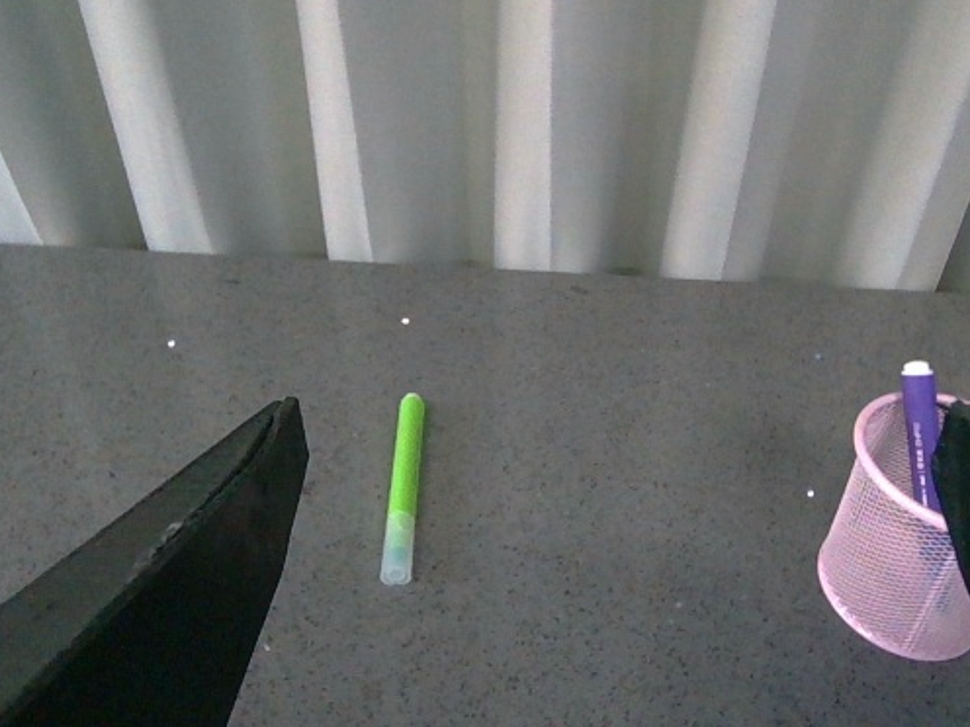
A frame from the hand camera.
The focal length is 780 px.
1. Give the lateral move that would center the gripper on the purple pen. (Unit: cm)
right: 17.4
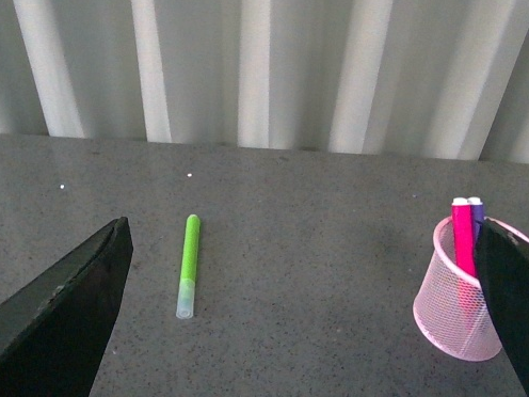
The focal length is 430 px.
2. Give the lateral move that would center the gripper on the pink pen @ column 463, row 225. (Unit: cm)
right: 15.5
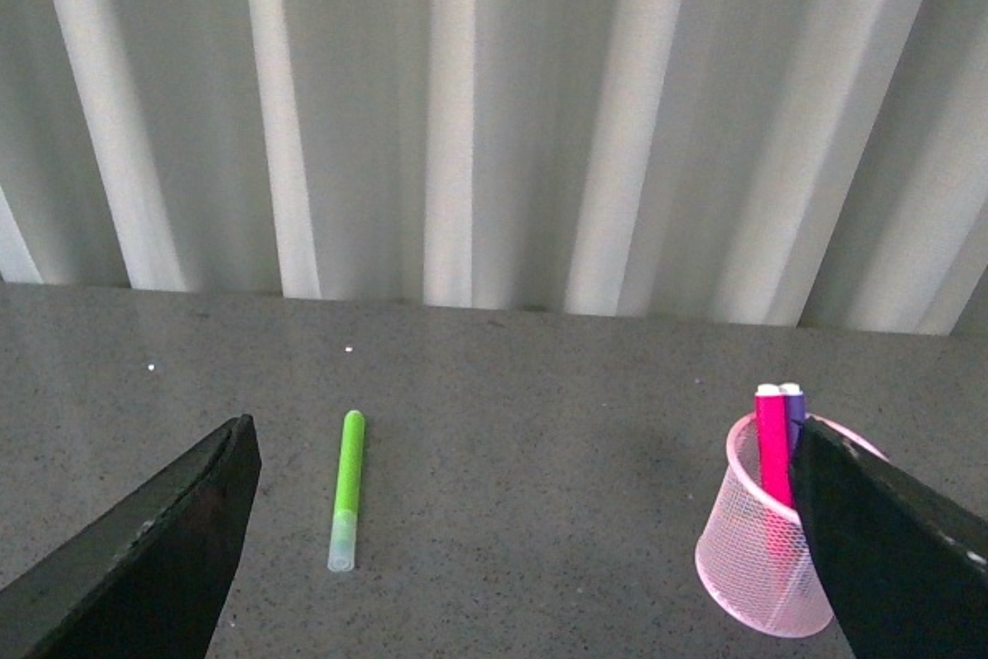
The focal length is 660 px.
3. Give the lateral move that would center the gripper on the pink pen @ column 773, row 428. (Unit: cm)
right: 15.5
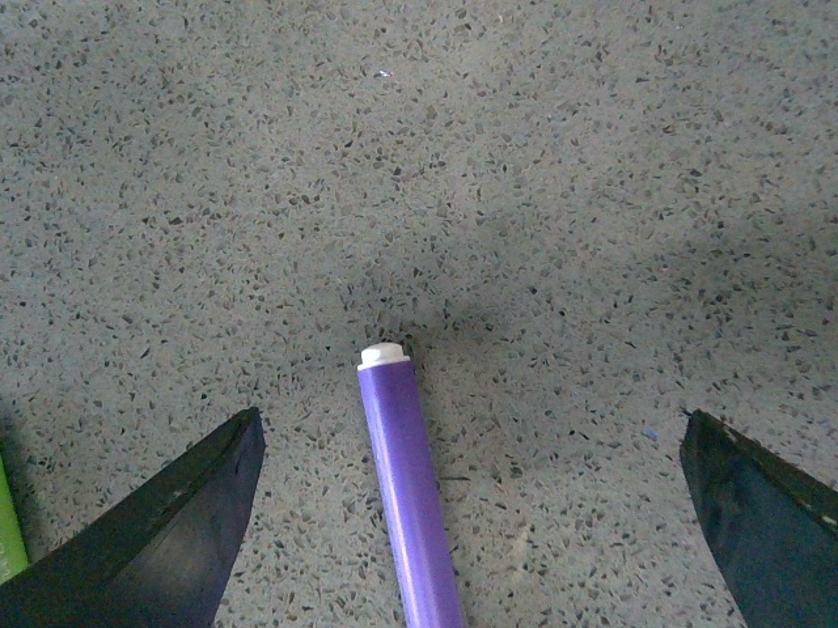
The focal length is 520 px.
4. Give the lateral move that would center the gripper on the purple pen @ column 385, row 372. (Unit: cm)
left: 1.8
